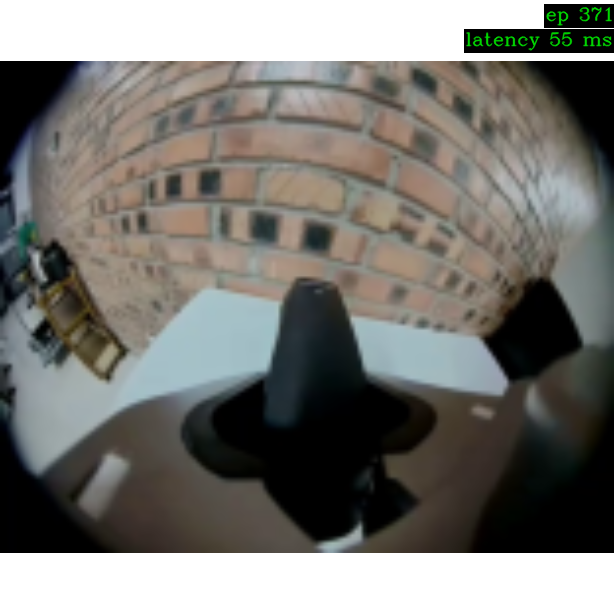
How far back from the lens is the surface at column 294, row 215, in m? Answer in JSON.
{"answer_m": 0.380}
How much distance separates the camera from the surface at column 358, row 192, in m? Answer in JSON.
{"answer_m": 0.326}
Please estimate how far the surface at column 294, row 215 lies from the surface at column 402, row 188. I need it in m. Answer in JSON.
{"answer_m": 0.321}
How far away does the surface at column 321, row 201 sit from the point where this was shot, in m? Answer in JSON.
{"answer_m": 0.353}
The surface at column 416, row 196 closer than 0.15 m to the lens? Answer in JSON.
{"answer": false}
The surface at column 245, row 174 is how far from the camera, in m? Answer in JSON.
{"answer_m": 0.314}
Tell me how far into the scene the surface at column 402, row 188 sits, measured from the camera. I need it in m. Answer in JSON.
{"answer_m": 0.298}
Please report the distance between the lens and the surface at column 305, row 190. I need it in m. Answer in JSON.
{"answer_m": 0.338}
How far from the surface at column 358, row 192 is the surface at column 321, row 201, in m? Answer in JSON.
{"answer_m": 0.104}
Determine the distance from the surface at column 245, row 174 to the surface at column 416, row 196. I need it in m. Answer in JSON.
{"answer_m": 0.494}
